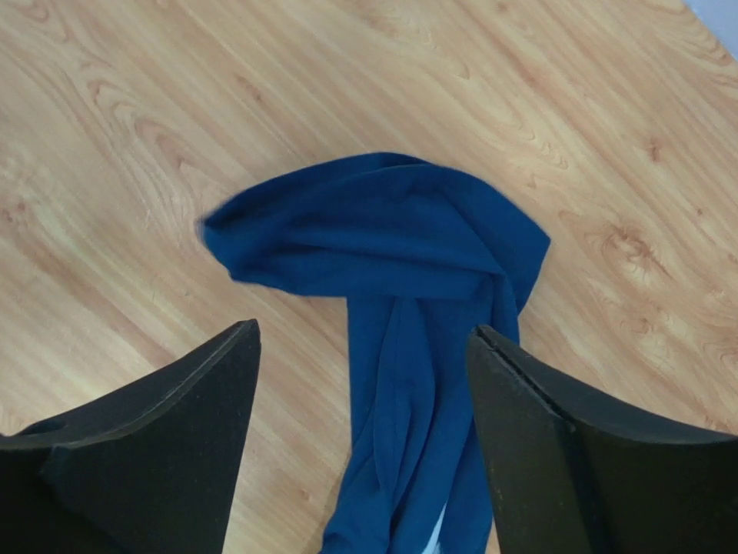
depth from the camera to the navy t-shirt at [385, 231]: 345 mm
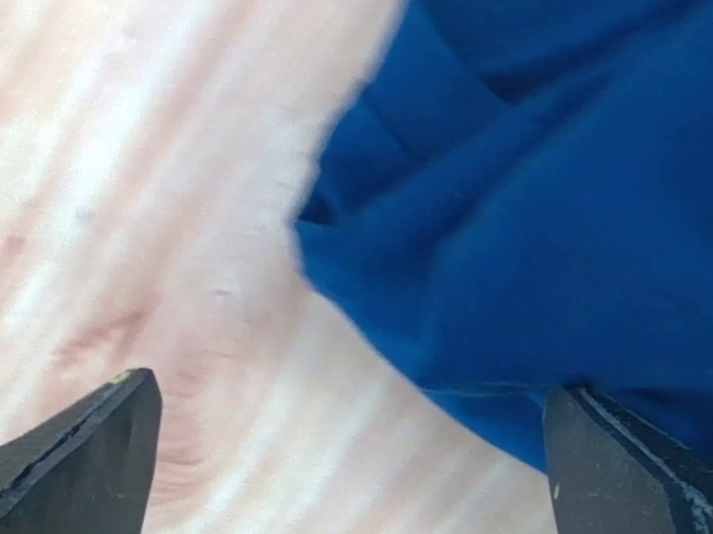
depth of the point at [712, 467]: 100 mm
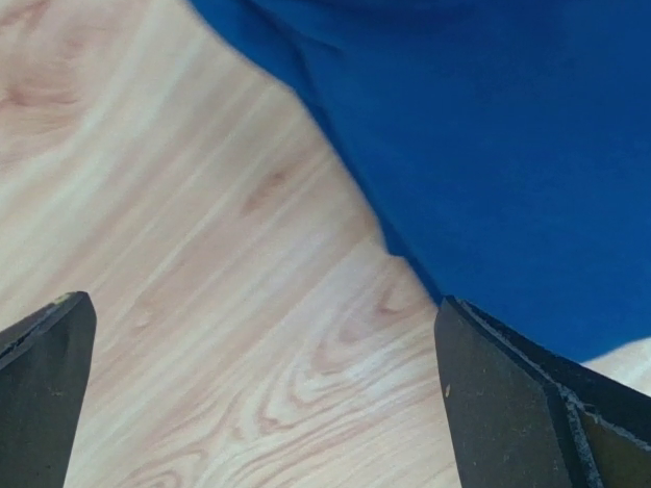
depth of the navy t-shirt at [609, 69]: 245 mm
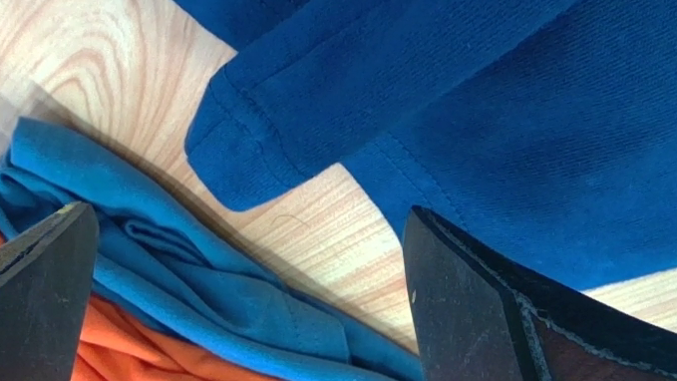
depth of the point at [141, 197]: 218 mm
